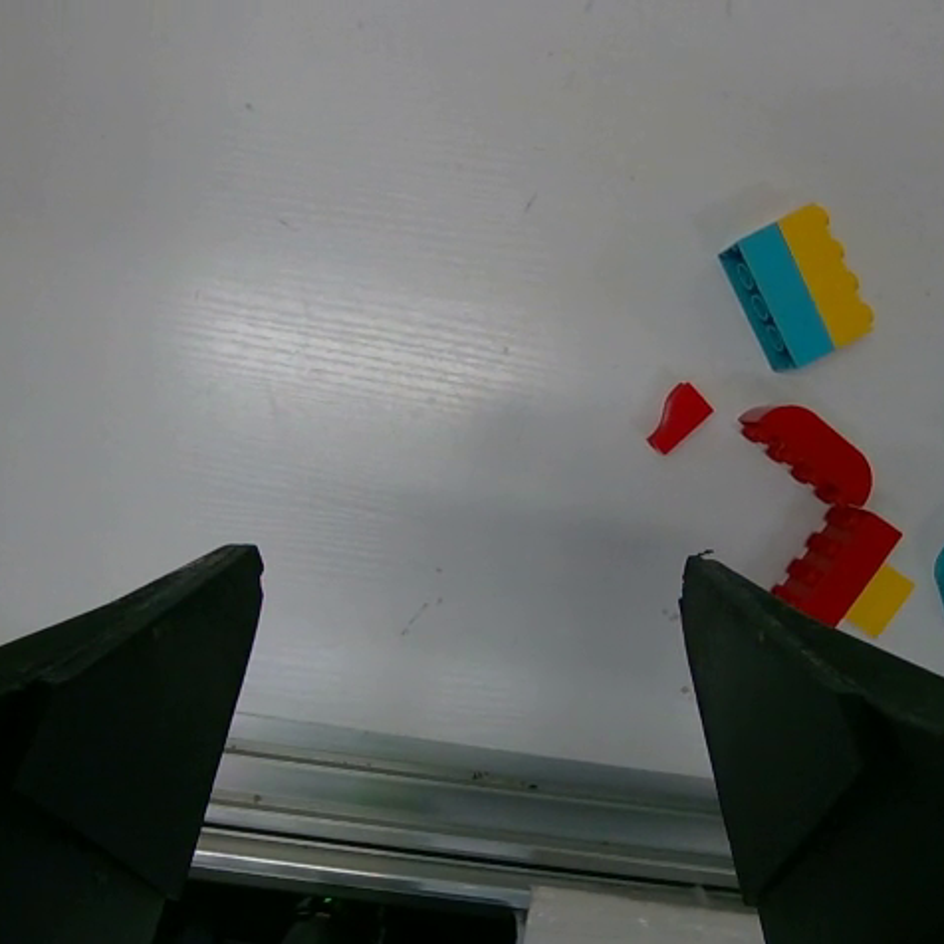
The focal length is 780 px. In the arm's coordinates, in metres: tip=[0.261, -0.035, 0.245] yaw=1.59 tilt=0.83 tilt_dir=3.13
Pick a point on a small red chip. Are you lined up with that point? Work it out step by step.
Small red chip: at (679, 417)
Where the gripper would land if lowered vertically: (476, 490)
Gap right in the picture ≈ 0.096 m
Gap up in the picture ≈ 0.035 m
Picture right, in the arm's axes = (cos(yaw), sin(yaw)) = (cos(1.59), sin(1.59)) = (-0.019, 1.000)
Picture up, in the arm's axes = (-sin(yaw), cos(yaw)) = (-1.000, -0.019)
Move = gap right · picture right + gap up · picture up = 0.096 · (-0.019, 1.000) + 0.035 · (-1.000, -0.019) = (-0.037, 0.095) m
Goal = tip + move = (0.261, -0.035) + (-0.037, 0.095) = (0.224, 0.060) m
Length of the move = √((-0.037)² + 0.095²) = 0.102 m
Lined up (within 0.02 m)? 0.102 ≥ 0.02, so no
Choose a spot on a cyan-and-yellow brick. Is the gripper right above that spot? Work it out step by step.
Cyan-and-yellow brick: at (798, 284)
Where the gripper would land if lowered vertically: (476, 490)
Gap right in the picture ≈ 0.143 m
Gap up in the picture ≈ 0.094 m
Picture right, in the arm's axes = (cos(yaw), sin(yaw)) = (cos(1.59), sin(1.59)) = (-0.019, 1.000)
Picture up, in the arm's axes = (-sin(yaw), cos(yaw)) = (-1.000, -0.019)
Move = gap right · picture right + gap up · picture up = 0.143 · (-0.019, 1.000) + 0.094 · (-1.000, -0.019) = (-0.097, 0.141) m
Goal = tip + move = (0.261, -0.035) + (-0.097, 0.141) = (0.164, 0.106) m
Length of the move = √((-0.097)² + 0.141²) = 0.171 m
Lined up (within 0.02 m)? 0.171 ≥ 0.02, so no
